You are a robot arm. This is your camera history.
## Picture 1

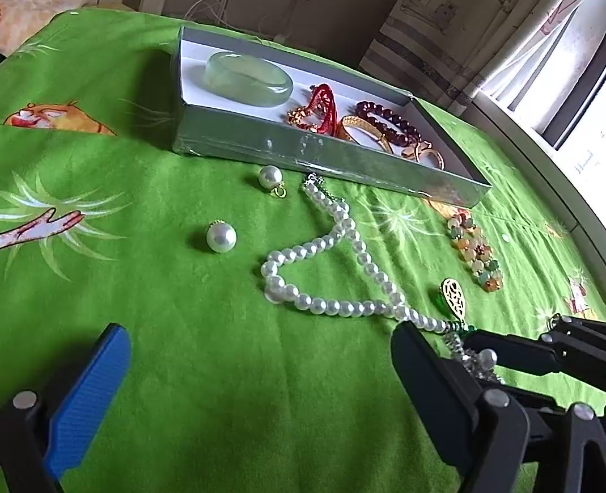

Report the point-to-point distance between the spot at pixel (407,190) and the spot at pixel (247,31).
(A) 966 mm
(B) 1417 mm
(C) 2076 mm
(A)
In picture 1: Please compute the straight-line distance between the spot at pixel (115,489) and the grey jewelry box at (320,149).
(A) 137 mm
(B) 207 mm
(B)
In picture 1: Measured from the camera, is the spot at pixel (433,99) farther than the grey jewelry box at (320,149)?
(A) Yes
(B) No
(A)
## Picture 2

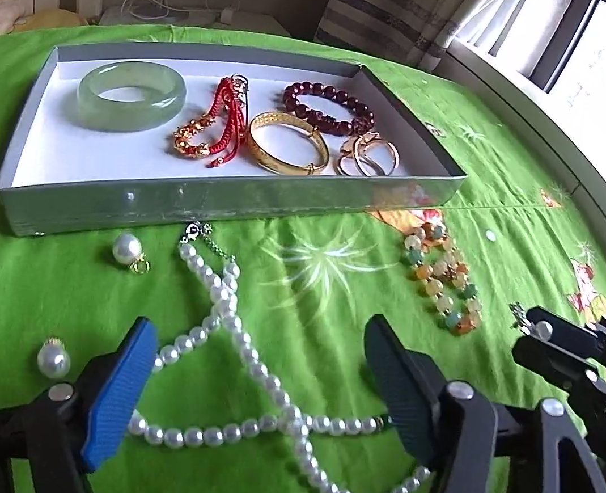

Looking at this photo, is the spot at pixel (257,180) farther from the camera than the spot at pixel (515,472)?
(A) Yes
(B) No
(A)
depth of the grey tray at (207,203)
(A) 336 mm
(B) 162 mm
(B)
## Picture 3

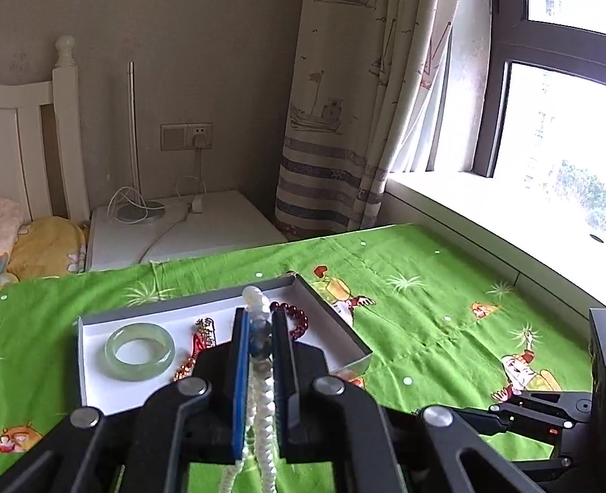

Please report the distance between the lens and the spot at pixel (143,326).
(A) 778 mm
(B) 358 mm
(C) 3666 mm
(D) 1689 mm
(B)
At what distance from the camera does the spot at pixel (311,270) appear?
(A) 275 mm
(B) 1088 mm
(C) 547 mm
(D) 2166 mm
(C)
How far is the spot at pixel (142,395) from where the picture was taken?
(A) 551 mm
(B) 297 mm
(B)
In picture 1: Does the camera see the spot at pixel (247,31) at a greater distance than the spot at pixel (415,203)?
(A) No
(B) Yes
(B)
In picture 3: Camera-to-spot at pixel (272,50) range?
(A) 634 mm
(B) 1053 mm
(B)
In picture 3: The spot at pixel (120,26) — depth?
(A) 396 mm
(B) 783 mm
(B)
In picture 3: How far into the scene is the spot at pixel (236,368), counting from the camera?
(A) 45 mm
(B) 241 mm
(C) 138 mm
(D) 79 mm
(D)
